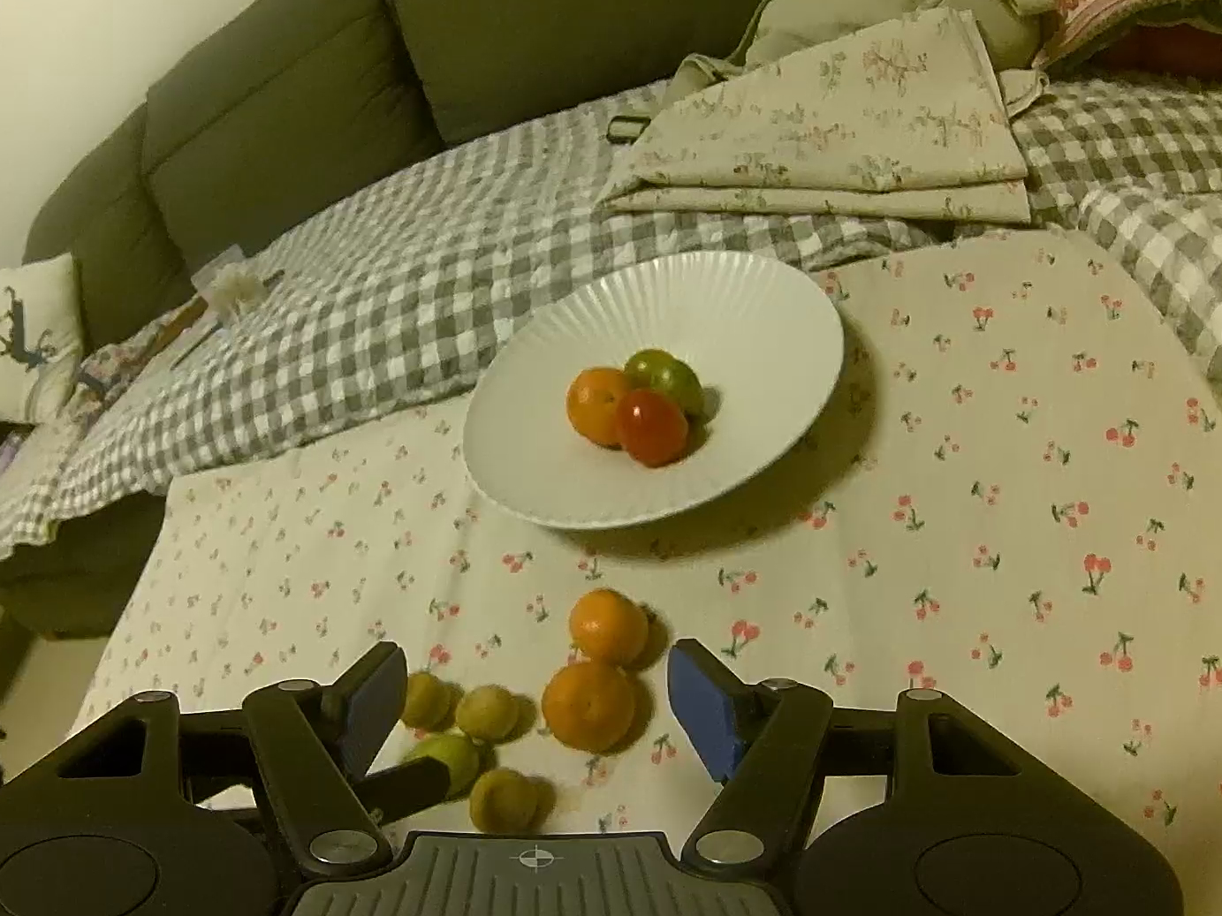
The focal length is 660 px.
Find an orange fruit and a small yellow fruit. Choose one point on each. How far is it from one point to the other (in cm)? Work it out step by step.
Orange fruit: at (588, 700), depth: about 24.3 cm
Small yellow fruit: at (427, 696), depth: about 29.0 cm
Difference in the image plane: about 7.2 cm
Depth difference = 29.0 - 24.3 = 4.7 cm
Total distance = sqrt(difference in the image plane^2 + depth difference^2) = sqrt(7.2^2 + 4.7^2) = 8.6 cm
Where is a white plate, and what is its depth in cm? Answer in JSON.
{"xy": [760, 333], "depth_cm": 34.3}
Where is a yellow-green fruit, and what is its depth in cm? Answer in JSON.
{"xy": [500, 799], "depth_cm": 23.7}
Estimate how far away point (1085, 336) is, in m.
0.232
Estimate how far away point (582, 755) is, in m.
0.256
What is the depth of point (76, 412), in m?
0.880
